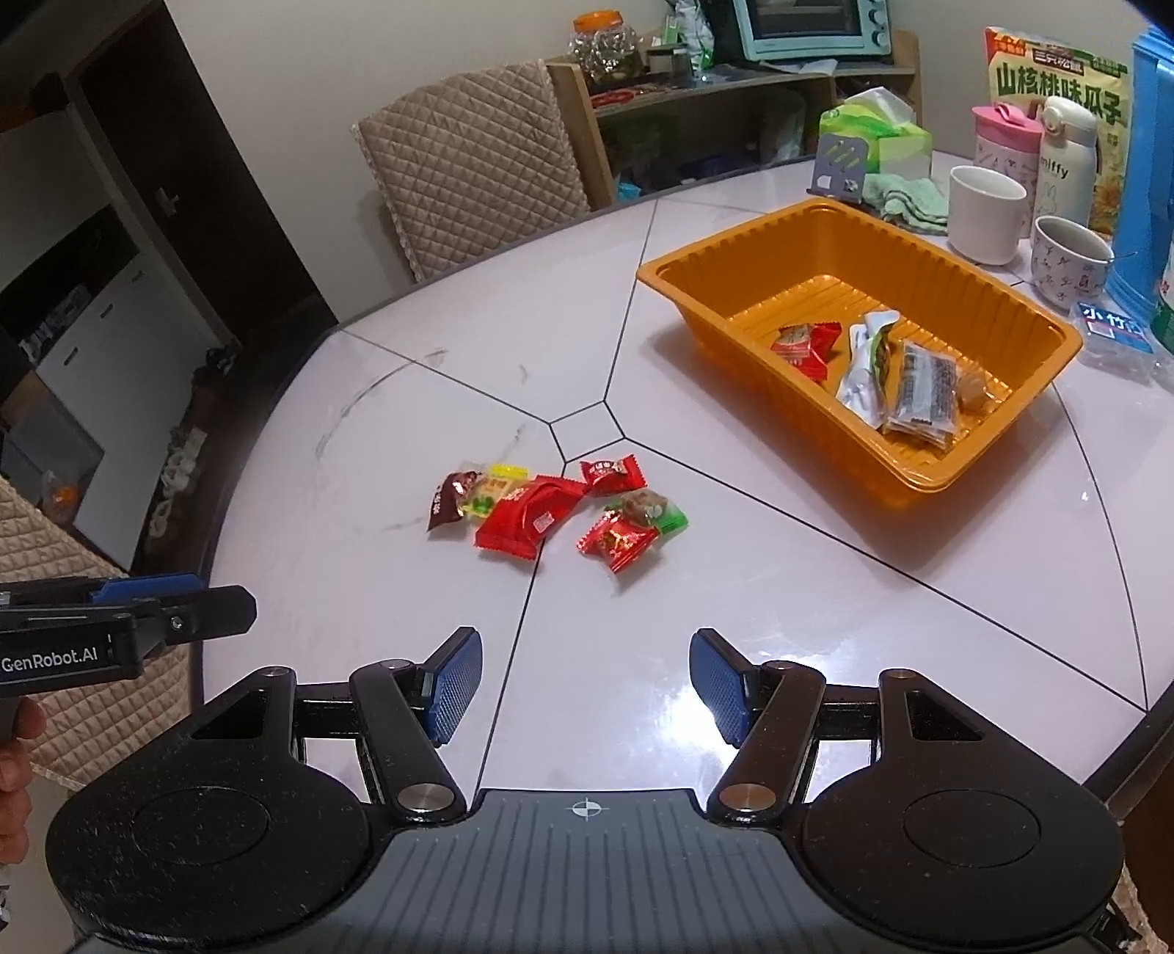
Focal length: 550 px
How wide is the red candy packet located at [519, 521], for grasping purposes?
about 3.5 centimetres
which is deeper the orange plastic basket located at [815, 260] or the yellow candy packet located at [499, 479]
the orange plastic basket
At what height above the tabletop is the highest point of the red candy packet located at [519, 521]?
about 3.0 centimetres
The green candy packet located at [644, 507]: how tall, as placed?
about 2.3 centimetres
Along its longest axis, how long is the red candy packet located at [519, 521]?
about 5.9 centimetres
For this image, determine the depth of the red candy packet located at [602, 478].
about 33.8 centimetres
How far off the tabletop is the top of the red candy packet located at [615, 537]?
about 2.3 centimetres
